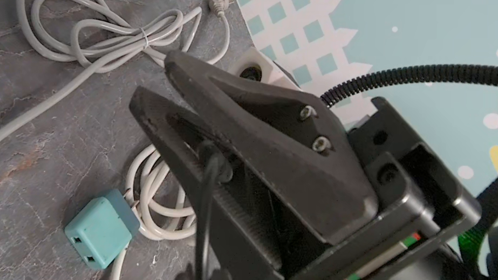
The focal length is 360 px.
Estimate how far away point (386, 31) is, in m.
0.590
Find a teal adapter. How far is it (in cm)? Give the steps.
Position in the image: (103, 228)
Opposite edges: (83, 208), (123, 249)
Span in the image = √((123 - 83)² + (249 - 208)²) = 57 px
Physical span ≈ 4.5 cm
Distance from the camera = focal length · physical span / span in the image = 360 · 4.5 / 57 = 28.4 cm
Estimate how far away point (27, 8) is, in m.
0.330
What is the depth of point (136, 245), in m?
0.334
